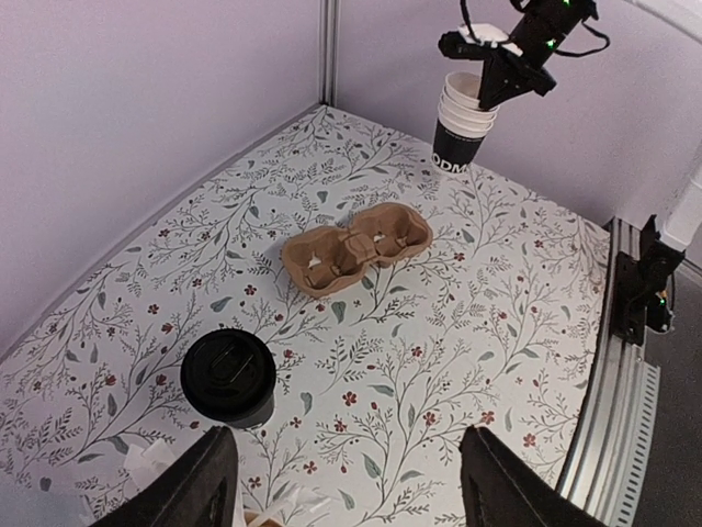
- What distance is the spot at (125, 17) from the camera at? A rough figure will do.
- Approx. 37 centimetres
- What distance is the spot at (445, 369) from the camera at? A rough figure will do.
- Approx. 44 centimetres
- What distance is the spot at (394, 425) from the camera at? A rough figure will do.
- Approx. 39 centimetres
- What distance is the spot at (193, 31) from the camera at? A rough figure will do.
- Approx. 48 centimetres
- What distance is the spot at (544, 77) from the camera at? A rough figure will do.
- Approx. 37 centimetres
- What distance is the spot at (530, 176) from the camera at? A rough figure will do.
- Approx. 73 centimetres
